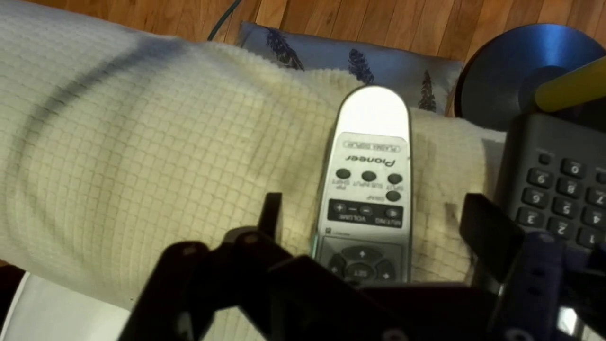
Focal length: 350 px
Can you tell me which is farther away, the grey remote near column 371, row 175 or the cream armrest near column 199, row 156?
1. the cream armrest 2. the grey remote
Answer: 1
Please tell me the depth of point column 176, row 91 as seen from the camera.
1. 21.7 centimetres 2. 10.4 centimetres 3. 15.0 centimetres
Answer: 1
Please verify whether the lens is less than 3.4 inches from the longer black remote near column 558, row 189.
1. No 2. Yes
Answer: 1
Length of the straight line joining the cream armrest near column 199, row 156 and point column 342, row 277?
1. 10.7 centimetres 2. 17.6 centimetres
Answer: 1
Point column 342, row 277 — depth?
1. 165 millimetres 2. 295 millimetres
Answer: 1
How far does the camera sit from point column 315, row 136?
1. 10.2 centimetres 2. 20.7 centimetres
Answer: 2
